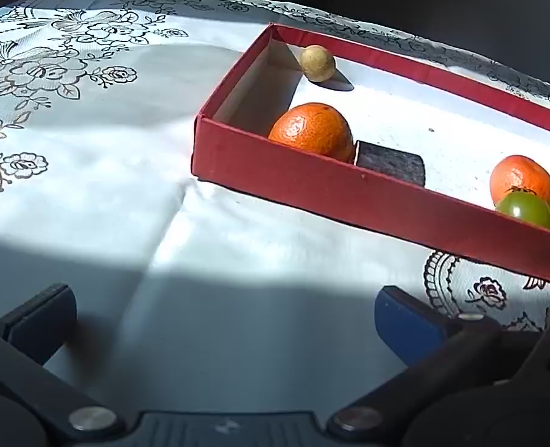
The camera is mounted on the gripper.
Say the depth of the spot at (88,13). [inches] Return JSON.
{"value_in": 15.6}
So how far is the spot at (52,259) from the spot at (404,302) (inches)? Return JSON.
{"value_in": 5.2}
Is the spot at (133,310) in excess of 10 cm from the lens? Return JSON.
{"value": true}
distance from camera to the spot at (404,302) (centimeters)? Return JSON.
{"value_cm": 13.4}
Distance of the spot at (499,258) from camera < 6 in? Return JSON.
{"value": false}
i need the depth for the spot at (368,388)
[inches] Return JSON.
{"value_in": 6.1}
